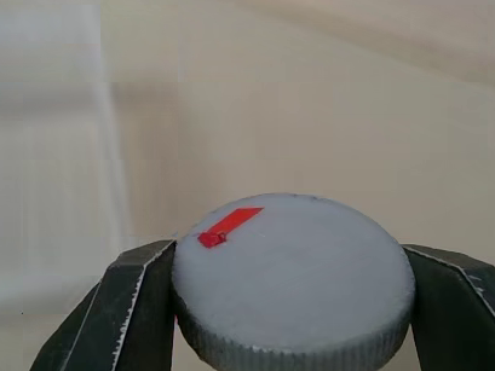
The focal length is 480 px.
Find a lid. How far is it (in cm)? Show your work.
Location: (292, 287)
Endpoints: (176, 291), (414, 291)
Size in pixels = 414 − 176 = 238 px
True size ≈ 4.3 cm
Distance from the camera = focal length × true size ÷ size in pixels = 480 × 4.3 ÷ 238 = 8.7 cm
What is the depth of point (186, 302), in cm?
8.5
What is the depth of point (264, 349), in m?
0.075
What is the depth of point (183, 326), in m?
0.086
